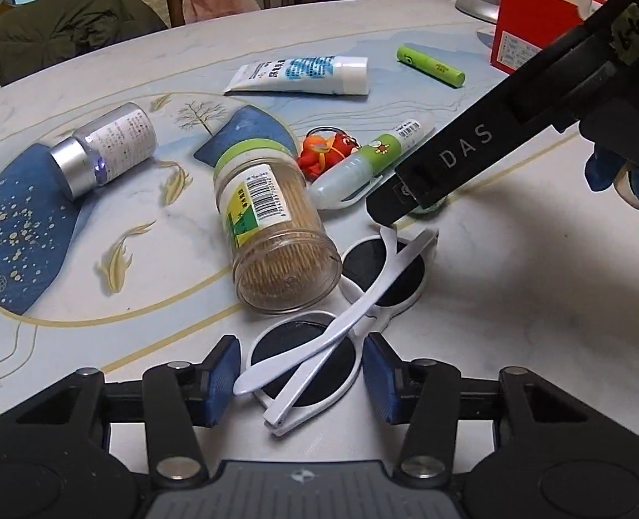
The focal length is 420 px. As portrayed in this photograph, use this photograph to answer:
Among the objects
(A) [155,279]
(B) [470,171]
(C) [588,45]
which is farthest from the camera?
(A) [155,279]

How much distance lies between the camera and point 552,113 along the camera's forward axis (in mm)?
103

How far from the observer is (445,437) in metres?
0.07

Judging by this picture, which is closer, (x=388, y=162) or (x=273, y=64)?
(x=388, y=162)

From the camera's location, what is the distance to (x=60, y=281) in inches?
7.74

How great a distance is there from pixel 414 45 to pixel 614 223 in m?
0.33

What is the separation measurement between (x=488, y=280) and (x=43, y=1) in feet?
4.17

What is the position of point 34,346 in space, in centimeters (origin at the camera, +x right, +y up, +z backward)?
(-14.0, -4.4, -16.8)

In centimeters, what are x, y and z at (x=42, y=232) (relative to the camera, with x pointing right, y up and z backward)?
(-17.5, 1.6, -22.2)

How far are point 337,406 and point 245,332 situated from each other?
54 mm

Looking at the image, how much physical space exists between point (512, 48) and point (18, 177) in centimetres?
50.7

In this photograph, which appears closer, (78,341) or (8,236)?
(78,341)

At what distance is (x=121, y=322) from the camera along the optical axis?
182 mm

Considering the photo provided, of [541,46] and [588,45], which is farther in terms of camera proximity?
[541,46]

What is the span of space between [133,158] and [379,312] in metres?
0.18

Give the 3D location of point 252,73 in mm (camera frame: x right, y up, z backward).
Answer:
(-59, 165, -341)

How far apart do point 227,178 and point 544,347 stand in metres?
0.17

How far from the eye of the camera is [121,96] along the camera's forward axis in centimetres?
35.1

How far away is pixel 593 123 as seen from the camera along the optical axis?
0.11 m

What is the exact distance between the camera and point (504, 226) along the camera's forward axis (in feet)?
0.77

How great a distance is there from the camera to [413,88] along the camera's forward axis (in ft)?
1.19

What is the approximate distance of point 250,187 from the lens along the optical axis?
18.1 centimetres

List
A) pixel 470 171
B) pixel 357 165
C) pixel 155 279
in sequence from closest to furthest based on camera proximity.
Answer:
pixel 470 171 → pixel 155 279 → pixel 357 165
